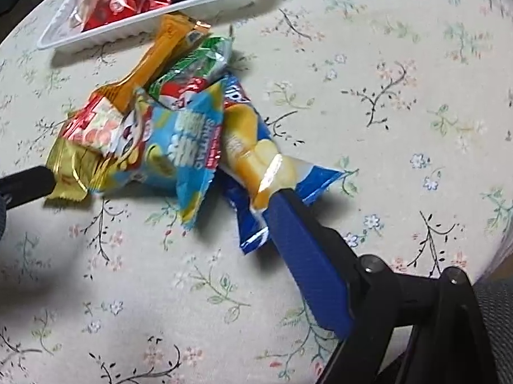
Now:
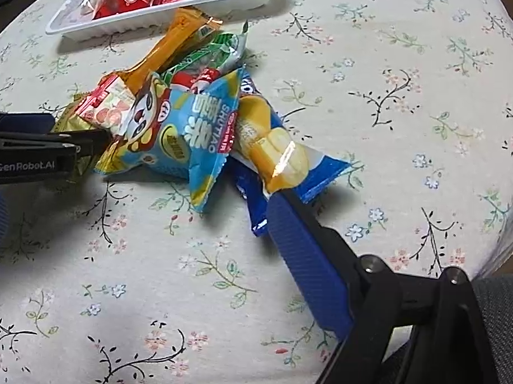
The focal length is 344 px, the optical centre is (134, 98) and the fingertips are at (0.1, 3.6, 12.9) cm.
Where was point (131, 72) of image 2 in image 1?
[120, 85]
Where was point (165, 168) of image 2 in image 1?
[156, 183]
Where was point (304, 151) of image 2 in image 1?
[291, 164]
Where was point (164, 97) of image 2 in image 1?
[148, 115]
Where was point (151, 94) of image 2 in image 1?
[136, 111]
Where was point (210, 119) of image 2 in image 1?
[194, 136]
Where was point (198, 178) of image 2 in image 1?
[187, 195]
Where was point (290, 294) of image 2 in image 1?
[283, 309]
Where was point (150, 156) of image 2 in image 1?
[139, 174]
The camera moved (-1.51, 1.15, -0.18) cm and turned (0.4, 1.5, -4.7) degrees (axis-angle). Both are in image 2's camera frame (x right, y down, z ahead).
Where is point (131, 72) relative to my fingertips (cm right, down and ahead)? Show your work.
In image 1: (120, 85)
Lens distortion: small
Without the rotation = (120, 85) rotated by (-0.4, -1.5, 4.7) degrees = (112, 86)
Shift in x = 112 − 131 = -19 px
Pixels from centre = 112 − 134 = -22 px
Depth = (focal length × move right − pixels from centre × move ahead) / shift = (344 × (-1.51) − (-22) × (-0.18)) / (-19) = (-519.44 − 3.96) / (-19) = -523.4 / (-19) = 27.5 cm
Right of the camera = (x − centre x) × depth / focal length = (131 − 134) × 27.5 / 344 = -0.2 cm
Down from the camera = (y − centre y) × depth / focal length = (72 − 98) × 27.5 / 344 = -2.1 cm
From the fingertips = (right, down, depth) − fingertips = (-0.2, -2.1, 27.5) − (0.1, 3.6, 12.9) = (-0.3, -5.7, 14.6) cm
Would closing now pinch that exact spot? no
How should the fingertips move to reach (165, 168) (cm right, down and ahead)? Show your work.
In image 1: (156, 183)
Lens distortion: small
Without the rotation = (156, 183) rotated by (-0.4, -1.5, 4.7) degrees = (140, 187)
Shift in x = 140 − 165 = -25 px
Pixels from centre = 140 − 134 = 6 px
Depth = (focal length × move right − pixels from centre × move ahead) / shift = (344 × (-1.51) − 6 × (-0.18)) / (-25) = (-519.44 − (-1.08)) / (-25) = -518.36 / (-25) = 20.7 cm
Right of the camera = (x − centre x) × depth / focal length = (165 − 134) × 20.7 / 344 = 1.9 cm
Down from the camera = (y − centre y) × depth / focal length = (168 − 98) × 20.7 / 344 = 4.2 cm
From the fingertips = (right, down, depth) − fingertips = (1.9, 4.2, 20.7) − (0.1, 3.6, 12.9) = (1.8, 0.6, 7.8) cm
Would closing now pinch that exact spot? no
